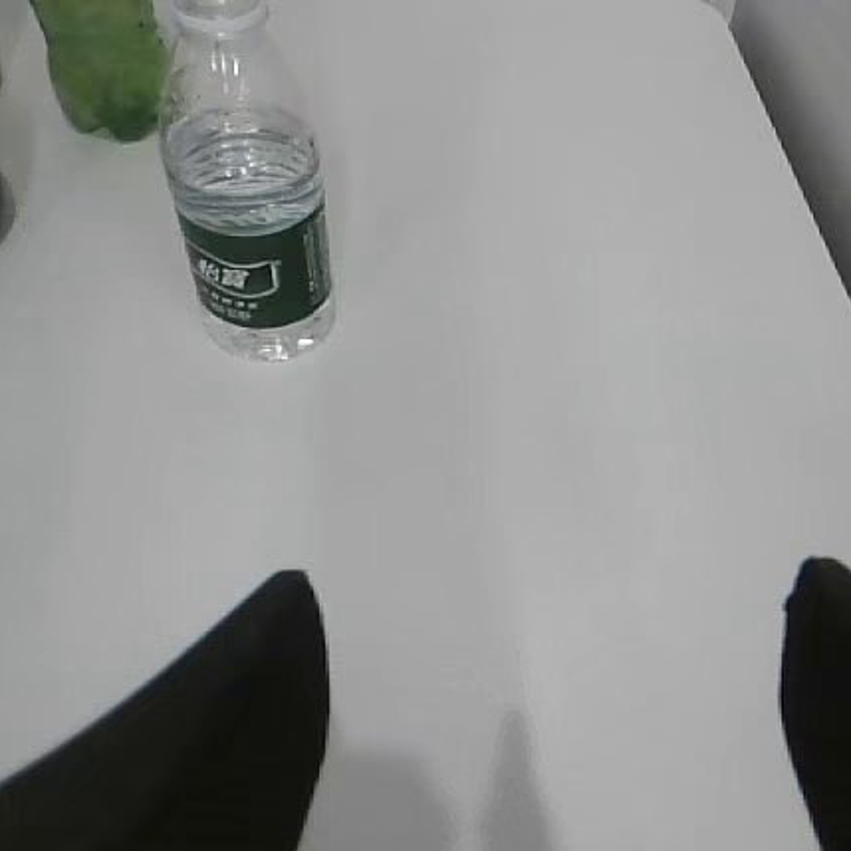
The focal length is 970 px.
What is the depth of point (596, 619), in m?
0.383
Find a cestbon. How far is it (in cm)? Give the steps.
Position in the image: (252, 209)
Edges: (172, 195), (320, 157)
Size in pixels = √((320 − 172)² + (195 − 157)²) = 153 px
True size ≈ 5.9 cm
Depth = focal length × true size / size in pixels = 970 × 5.9 / 153 = 37.4 cm
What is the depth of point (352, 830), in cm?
32.9
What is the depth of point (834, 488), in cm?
43.2
